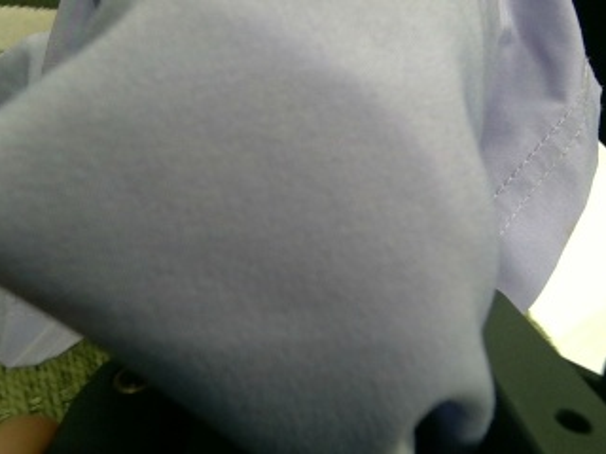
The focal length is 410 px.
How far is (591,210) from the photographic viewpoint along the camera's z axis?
43.2 cm

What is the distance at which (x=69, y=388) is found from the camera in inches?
8.04

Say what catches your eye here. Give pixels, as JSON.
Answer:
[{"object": "cloth", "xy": [266, 190]}]

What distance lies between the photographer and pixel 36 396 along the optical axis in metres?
0.200

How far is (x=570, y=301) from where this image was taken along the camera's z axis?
340mm

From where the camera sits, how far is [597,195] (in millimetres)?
453
